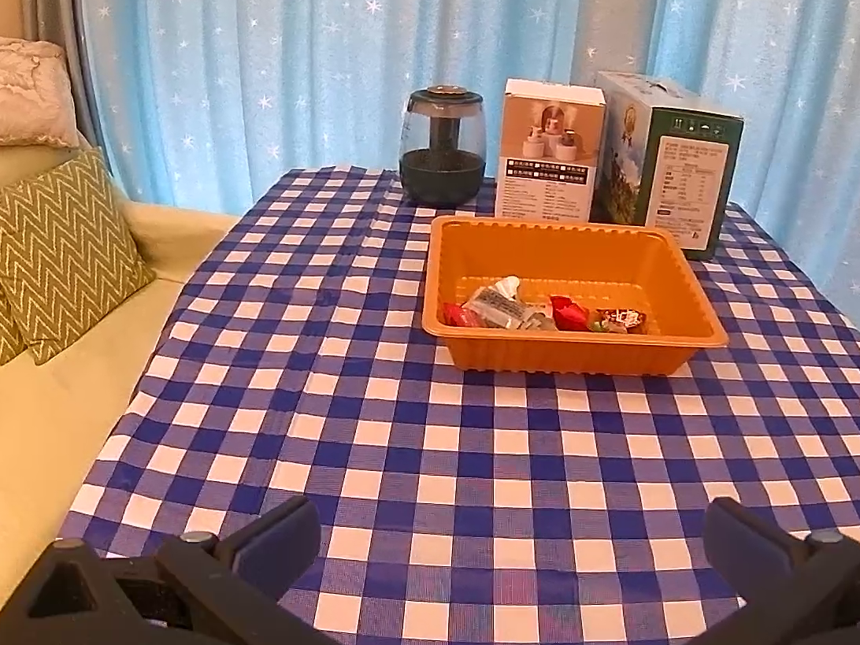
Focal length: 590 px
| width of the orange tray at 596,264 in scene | 27.6 centimeters. |
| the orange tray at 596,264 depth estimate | 66.9 centimeters. |
